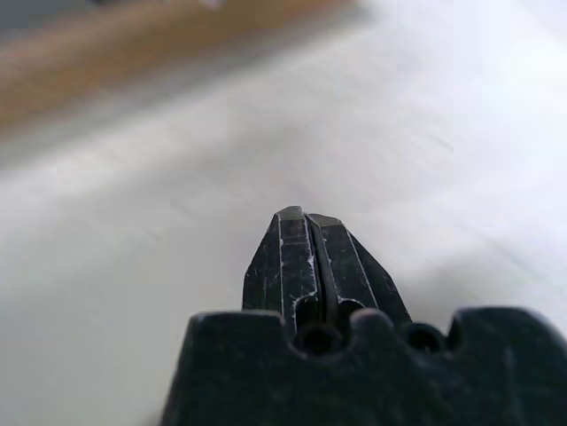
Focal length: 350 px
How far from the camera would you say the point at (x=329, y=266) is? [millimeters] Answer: 72
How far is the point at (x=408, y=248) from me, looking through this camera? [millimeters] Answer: 115
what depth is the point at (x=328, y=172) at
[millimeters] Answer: 128
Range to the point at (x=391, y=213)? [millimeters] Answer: 121
